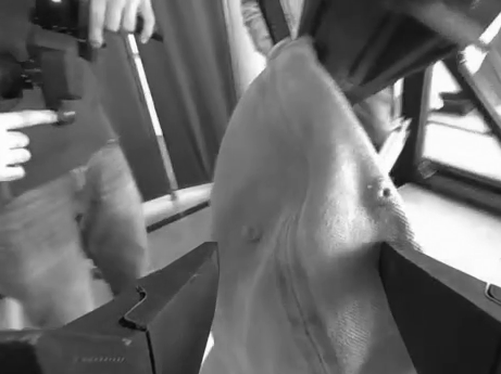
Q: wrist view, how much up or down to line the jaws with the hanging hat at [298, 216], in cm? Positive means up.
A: 0.8
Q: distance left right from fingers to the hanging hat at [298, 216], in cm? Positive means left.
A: 0.2
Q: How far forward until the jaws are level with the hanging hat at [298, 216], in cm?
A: 1.1
